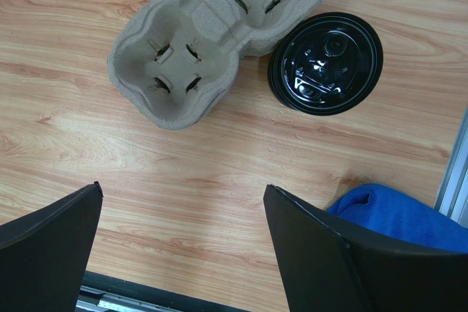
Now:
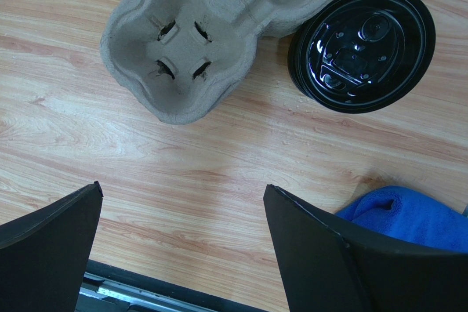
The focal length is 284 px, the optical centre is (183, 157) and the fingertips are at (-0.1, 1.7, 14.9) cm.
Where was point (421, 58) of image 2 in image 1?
[374, 68]
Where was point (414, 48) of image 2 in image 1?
[368, 59]
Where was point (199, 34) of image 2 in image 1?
[190, 54]
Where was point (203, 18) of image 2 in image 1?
[193, 40]
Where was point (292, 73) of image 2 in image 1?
[271, 86]
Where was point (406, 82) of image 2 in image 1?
[365, 88]
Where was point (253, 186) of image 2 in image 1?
[244, 191]
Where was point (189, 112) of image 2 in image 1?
[184, 117]
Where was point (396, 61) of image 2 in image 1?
[356, 71]
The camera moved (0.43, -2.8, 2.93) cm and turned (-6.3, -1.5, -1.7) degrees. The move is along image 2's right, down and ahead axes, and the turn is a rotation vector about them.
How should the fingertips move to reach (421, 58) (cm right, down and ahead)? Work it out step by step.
Match in image 1: (374, 68)
Lens distortion: small
With the camera's turn undone = (374, 68) rotated by (6.3, 1.5, 1.7) degrees = (396, 37)
Parallax in x = 396 - 421 = -25 px
Pixels from centre = 396 - 183 = 213 px
Depth = (focal length × move right - pixels from centre × move ahead) / parallax = (284 × 0.43 - 213 × 2.93) / (-25) = (122.12 - 624.09) / (-25) = -501.97 / (-25) = 20.1 cm
Right of the camera ≈ 17.1 cm
Down from the camera ≈ -7.1 cm
Offset = (right, down, depth) - fingertips = (17.1, -7.1, 20.1) - (-0.1, 1.7, 14.9) = (17.2, -8.8, 5.2) cm
Between the fingers? no
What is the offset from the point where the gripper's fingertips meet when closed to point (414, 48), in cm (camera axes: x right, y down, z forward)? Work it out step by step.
Match in image 1: (368, 59)
Lens distortion: small
With the camera's turn undone = (368, 59) rotated by (6.3, 1.5, 1.7) degrees = (391, 26)
Parallax in x = 391 - 414 = -23 px
Pixels from centre = 391 - 183 = 208 px
Depth = (focal length × move right - pixels from centre × move ahead) / parallax = (284 × 0.43 - 208 × 2.93) / (-23) = (122.12 - 609.44) / (-23) = -487.32 / (-23) = 21.2 cm
Right of the camera ≈ 17.5 cm
Down from the camera ≈ -8.2 cm
Offset = (right, down, depth) - fingertips = (17.5, -8.2, 21.2) - (-0.1, 1.7, 14.9) = (17.6, -9.9, 6.3) cm
Between the fingers? no
